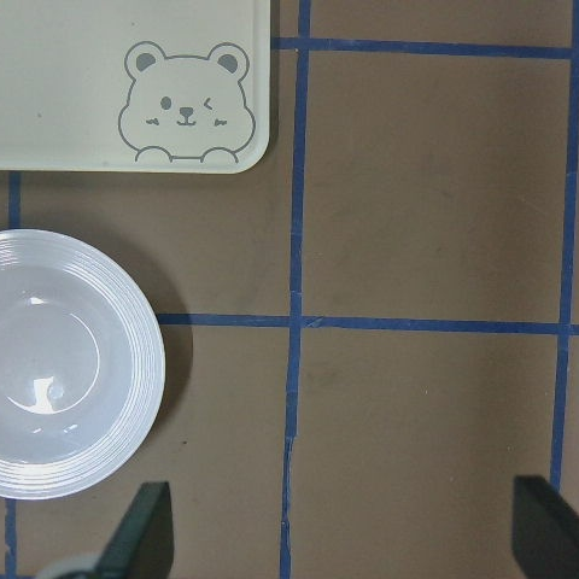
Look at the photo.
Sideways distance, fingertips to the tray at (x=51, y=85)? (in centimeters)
22.2 centimeters left
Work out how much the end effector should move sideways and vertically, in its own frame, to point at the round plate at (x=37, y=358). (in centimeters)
23.8 centimeters left, 3.2 centimeters down
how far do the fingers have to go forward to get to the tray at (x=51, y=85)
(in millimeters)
333 millimeters
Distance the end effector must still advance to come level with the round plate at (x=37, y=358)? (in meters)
0.323 meters
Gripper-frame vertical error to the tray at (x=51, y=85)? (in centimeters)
20.2 centimeters up
